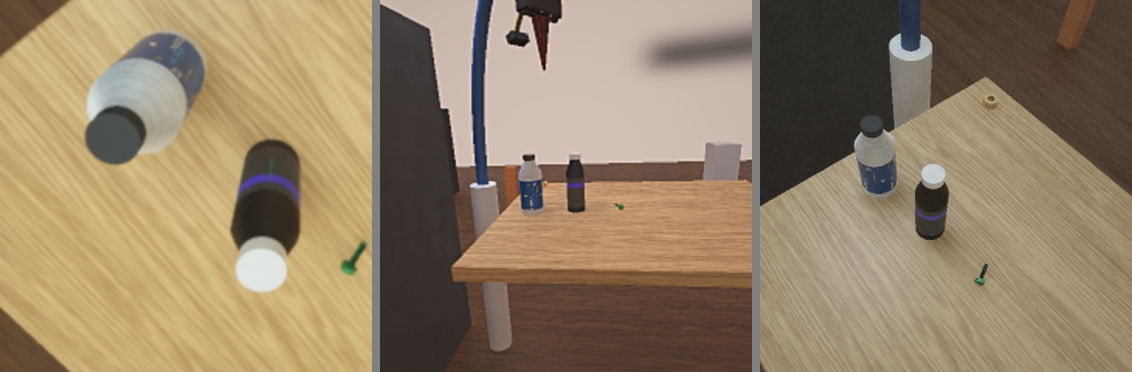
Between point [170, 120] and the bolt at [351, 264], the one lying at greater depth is the bolt at [351, 264].
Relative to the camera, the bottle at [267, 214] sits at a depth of 37.1 centimetres.
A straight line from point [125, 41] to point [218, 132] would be 10.0 centimetres long.
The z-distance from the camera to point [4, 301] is 59.1 centimetres.
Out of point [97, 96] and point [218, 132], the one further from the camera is point [218, 132].
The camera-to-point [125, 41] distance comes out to 45.6 centimetres.
